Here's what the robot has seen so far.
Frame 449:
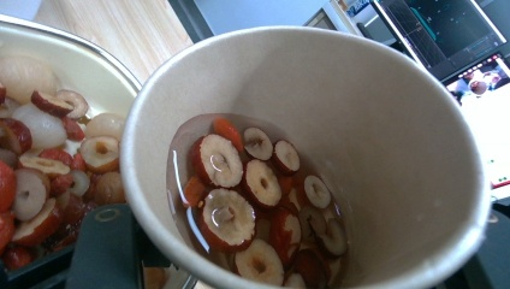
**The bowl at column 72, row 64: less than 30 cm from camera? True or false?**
true

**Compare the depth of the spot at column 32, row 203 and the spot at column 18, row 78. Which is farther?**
the spot at column 18, row 78

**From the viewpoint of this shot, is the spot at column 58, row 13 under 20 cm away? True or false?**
false

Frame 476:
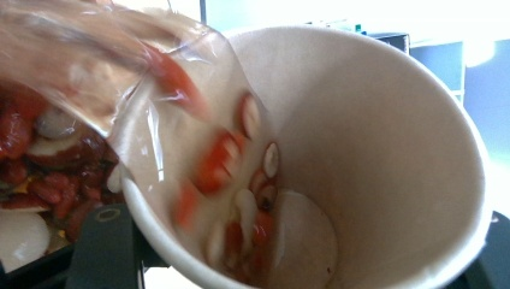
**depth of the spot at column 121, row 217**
about 6.5 cm

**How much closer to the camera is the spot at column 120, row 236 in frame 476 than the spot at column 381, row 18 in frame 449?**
153.4 cm

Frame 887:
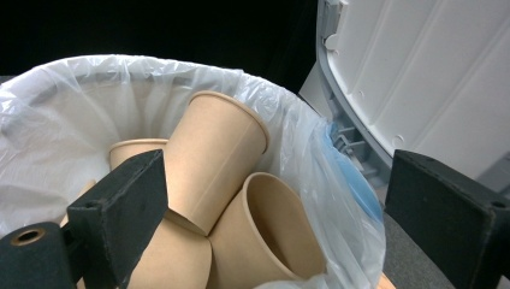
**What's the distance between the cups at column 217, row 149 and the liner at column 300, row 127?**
about 7.4 cm

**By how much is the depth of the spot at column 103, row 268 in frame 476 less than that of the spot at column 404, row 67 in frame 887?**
9.5 cm

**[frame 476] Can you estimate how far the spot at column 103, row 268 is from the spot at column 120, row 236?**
about 0.9 cm

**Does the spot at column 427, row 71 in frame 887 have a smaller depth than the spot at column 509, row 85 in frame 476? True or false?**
true

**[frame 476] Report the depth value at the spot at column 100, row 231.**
about 6.0 cm

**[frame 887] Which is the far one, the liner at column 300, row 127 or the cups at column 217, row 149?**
the liner

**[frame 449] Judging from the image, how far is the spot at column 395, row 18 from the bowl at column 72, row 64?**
about 184.3 cm

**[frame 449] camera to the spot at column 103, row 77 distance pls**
about 13.8 cm

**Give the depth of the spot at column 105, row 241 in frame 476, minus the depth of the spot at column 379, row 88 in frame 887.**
-10.9 cm

